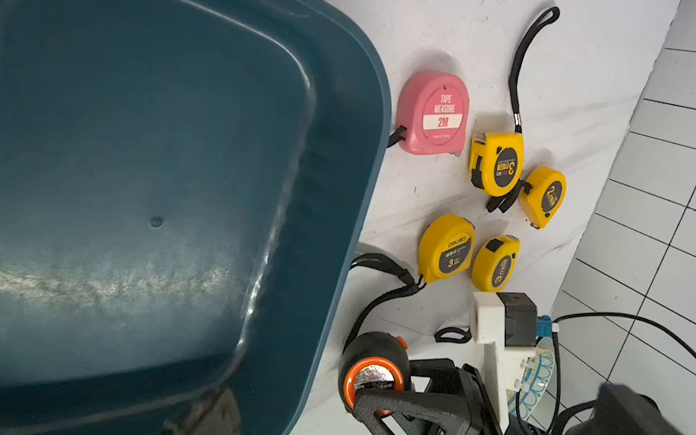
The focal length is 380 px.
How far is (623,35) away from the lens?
0.417 m

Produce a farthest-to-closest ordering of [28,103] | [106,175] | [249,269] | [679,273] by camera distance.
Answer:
[679,273], [249,269], [106,175], [28,103]

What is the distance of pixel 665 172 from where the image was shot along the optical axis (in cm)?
53.8

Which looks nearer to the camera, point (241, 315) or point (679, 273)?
point (241, 315)

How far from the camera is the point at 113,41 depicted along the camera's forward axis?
0.584ft

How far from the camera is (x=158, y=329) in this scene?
0.805 feet

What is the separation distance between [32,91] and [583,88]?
481 mm

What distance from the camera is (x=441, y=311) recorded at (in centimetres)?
41.9

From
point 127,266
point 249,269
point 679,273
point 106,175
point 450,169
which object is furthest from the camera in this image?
point 679,273

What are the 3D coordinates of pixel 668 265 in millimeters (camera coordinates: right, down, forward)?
(490, 70, 534)

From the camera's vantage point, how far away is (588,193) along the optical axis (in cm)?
52.8

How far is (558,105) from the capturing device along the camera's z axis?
0.397m

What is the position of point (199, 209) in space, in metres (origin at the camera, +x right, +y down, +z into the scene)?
(-0.081, -0.005, 0.229)

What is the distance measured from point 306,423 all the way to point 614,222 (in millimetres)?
554

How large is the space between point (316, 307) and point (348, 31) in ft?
0.467

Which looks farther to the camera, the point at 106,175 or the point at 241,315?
the point at 241,315

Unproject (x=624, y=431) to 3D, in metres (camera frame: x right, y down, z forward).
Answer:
(0.062, 0.045, 0.082)

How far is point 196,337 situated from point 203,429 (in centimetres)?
17.5

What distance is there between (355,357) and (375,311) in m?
0.063

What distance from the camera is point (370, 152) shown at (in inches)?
7.90

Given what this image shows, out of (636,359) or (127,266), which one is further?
(636,359)

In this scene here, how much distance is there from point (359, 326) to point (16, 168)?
0.824 ft

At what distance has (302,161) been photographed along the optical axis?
0.243 metres
